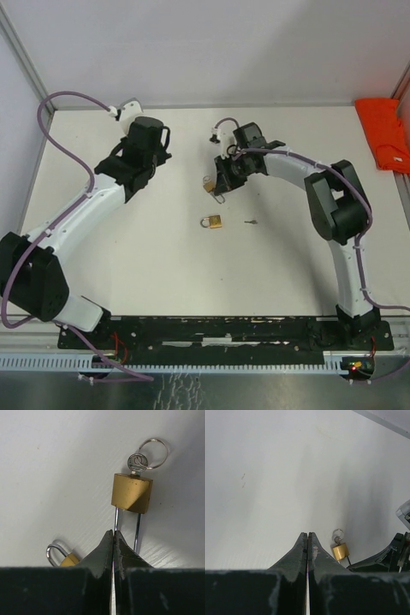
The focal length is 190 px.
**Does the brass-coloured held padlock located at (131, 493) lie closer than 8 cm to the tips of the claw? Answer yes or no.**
yes

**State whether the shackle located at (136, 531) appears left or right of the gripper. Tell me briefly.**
To bring the tool in line with the shackle located at (136, 531), nudge it right.

